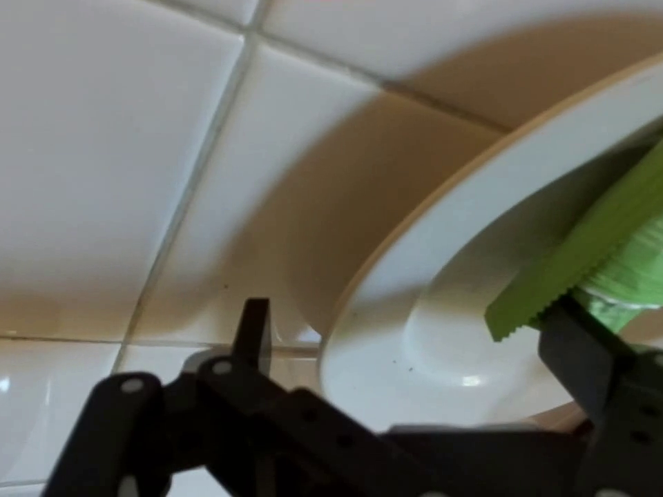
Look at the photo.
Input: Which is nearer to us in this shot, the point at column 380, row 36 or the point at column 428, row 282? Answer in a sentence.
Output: That would be the point at column 380, row 36.
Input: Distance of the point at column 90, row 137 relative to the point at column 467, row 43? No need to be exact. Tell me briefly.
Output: Around 89 mm, point to point.
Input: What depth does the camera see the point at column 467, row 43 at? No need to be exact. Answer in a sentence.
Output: It's 121 mm away.
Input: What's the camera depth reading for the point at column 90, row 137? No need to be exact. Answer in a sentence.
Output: That's 110 mm.
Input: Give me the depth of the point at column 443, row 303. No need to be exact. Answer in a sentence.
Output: I'd estimate 189 mm.
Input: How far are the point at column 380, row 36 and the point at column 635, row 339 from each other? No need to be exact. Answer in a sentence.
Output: That's roughly 211 mm.
